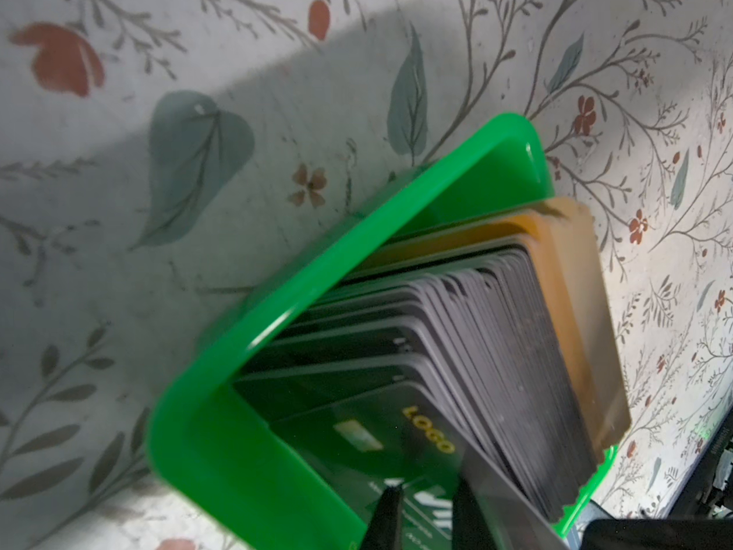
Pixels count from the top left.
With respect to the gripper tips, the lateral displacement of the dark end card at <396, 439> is 0.5 centimetres to the left.
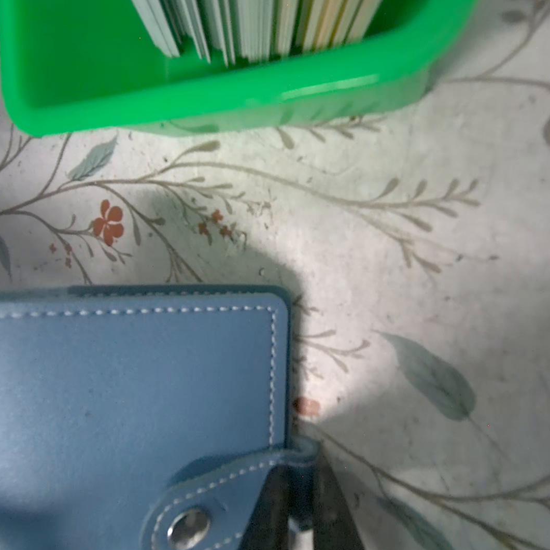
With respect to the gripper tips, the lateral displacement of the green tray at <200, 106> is 1.6 centimetres to the left.
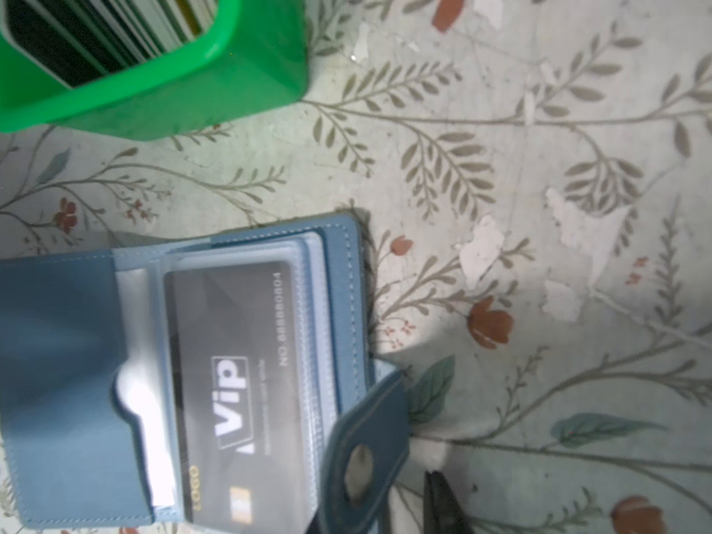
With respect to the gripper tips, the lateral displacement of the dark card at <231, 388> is 5.1 centimetres to the left.
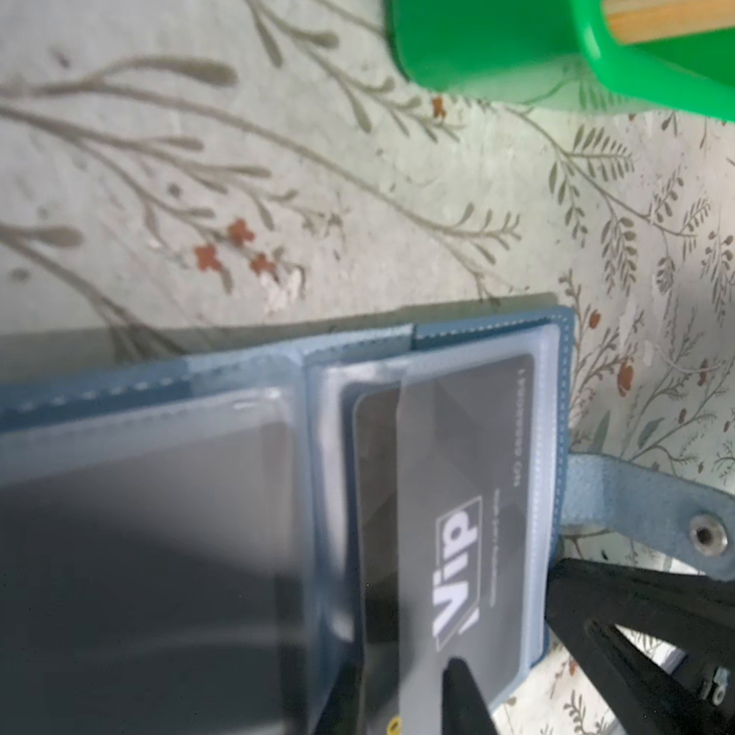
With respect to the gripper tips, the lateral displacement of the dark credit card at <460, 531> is 1.4 centimetres to the right.
